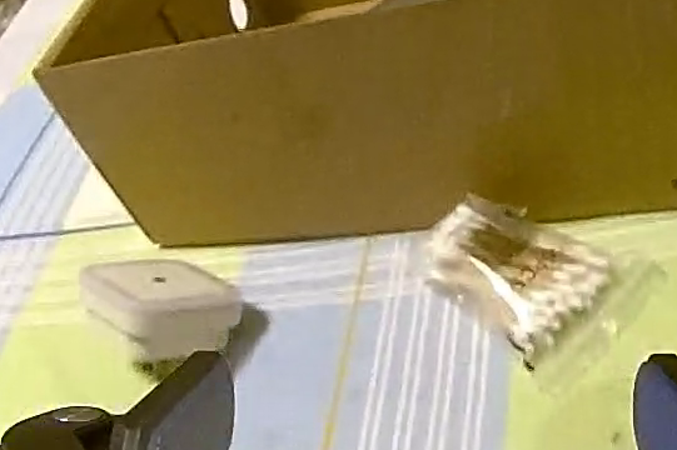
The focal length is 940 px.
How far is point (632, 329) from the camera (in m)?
0.364
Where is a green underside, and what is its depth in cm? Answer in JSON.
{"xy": [162, 303], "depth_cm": 39.0}
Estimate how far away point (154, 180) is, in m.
0.457
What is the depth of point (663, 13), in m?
0.331
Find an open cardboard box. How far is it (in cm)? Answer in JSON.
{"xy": [437, 96], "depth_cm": 38.0}
